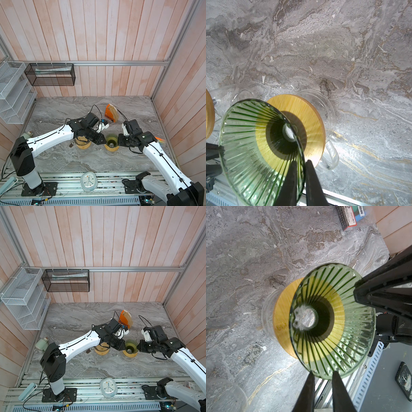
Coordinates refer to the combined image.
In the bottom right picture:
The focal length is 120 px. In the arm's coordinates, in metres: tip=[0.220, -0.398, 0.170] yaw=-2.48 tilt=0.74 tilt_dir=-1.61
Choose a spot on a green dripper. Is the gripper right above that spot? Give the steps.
Green dripper: pixel (340, 348)
Going straight down, the gripper lands at: (317, 374)
Error right in the image ≈ 0.038 m
Error up in the image ≈ 0.013 m
Image right, in the arm's axes = (cos(yaw), sin(yaw)) = (cos(-2.48), sin(-2.48)) = (-0.789, -0.614)
Image up, in the arm's axes = (-sin(yaw), cos(yaw)) = (0.614, -0.789)
Move = error right * image right + error up * image up = 0.038 * (-0.789, -0.614) + 0.013 * (0.614, -0.789) = (-0.022, -0.034) m
Target = tip + move = (0.220, -0.398) + (-0.022, -0.034) = (0.198, -0.432) m
Length of the move = sqrt((-0.022)^2 + (-0.034)^2) = 0.040 m
Lined up (within 0.02 m)? 0.040 >= 0.02, so no
